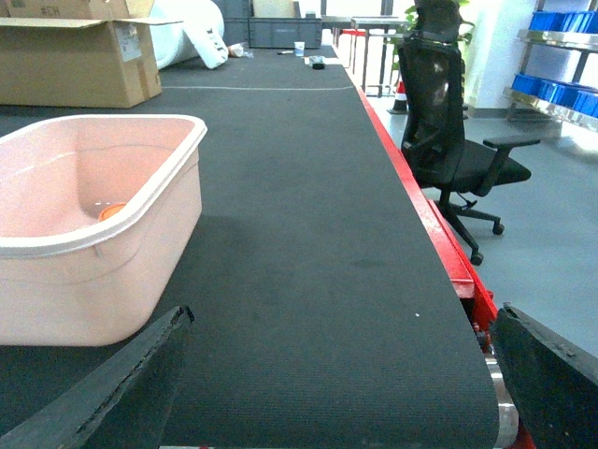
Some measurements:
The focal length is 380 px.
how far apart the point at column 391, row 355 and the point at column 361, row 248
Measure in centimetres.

18.1 centimeters.

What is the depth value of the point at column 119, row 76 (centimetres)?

112.5 centimeters.

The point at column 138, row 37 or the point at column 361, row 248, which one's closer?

The point at column 361, row 248.

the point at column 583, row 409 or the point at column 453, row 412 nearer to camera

The point at column 583, row 409.

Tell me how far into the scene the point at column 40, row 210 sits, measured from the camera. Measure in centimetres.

48.4 centimeters.

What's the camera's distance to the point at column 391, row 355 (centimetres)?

36.1 centimeters.

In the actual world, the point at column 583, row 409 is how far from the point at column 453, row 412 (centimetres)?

29.2 centimeters.

